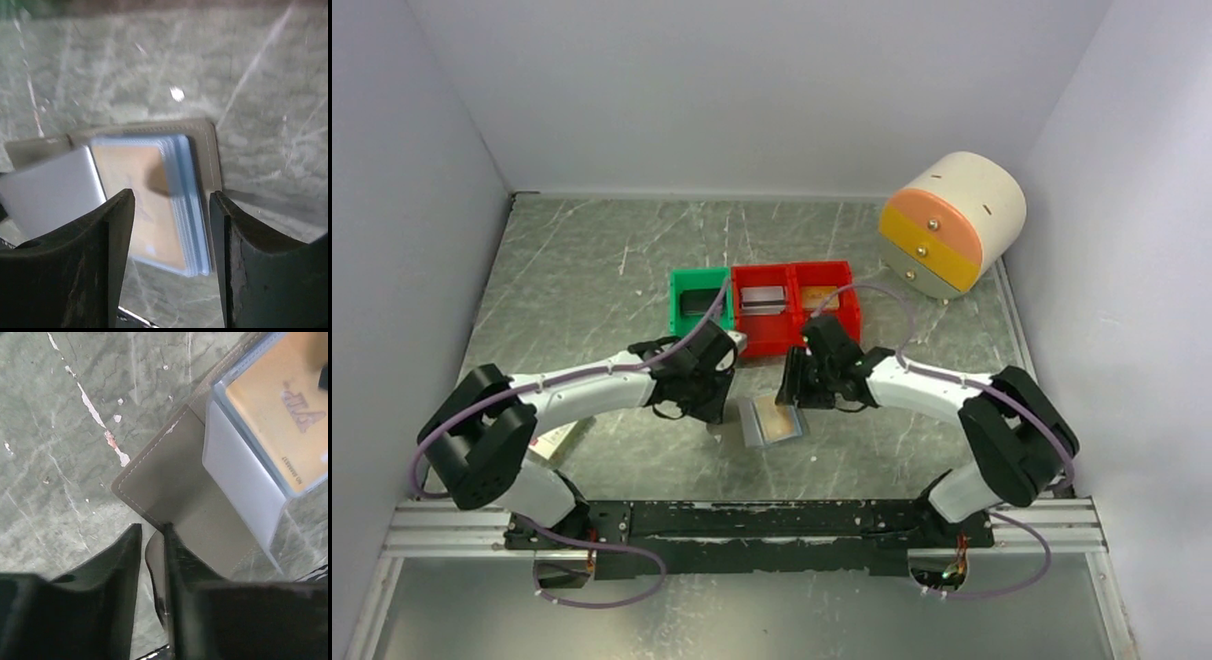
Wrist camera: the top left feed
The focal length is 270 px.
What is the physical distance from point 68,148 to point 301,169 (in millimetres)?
153

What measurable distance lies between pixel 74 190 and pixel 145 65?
0.095 meters

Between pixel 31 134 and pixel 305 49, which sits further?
pixel 31 134

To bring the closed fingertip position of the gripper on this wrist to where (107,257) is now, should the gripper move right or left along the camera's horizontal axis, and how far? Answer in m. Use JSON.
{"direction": "left", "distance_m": 0.027}

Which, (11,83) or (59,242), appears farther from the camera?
(11,83)

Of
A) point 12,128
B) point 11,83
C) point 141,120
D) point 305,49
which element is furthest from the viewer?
point 12,128

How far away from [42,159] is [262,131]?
0.153m

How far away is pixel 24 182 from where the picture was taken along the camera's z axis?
165 mm

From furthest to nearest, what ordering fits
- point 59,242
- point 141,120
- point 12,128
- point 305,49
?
point 12,128, point 141,120, point 305,49, point 59,242

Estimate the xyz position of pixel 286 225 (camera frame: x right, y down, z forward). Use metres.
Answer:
(0.067, 0.033, 0.142)

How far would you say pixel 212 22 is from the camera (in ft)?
0.386

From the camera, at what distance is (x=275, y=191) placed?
0.450ft

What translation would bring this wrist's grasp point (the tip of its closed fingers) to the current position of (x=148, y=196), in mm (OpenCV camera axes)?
(-17, 5, 20)

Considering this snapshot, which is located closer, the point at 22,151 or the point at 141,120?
the point at 141,120

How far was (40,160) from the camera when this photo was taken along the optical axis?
19.9cm

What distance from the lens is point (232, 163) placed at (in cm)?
14.3

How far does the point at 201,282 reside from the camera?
0.198 metres

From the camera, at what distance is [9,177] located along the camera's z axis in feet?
0.528

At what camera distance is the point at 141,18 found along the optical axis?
5.28 inches

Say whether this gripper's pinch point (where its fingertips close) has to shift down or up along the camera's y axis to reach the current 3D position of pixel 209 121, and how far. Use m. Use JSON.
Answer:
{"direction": "up", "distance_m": 0.038}

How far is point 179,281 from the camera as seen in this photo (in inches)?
8.27

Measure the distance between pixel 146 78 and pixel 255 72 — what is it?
0.193 feet

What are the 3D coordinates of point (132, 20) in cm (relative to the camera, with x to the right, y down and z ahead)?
(-1.6, -7.3, 13.7)

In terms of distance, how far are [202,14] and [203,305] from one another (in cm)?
20.1

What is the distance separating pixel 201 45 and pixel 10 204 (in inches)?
5.49

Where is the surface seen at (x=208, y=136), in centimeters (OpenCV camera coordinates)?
(2.4, -1.5, 14.3)

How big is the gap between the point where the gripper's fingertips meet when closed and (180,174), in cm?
1.0
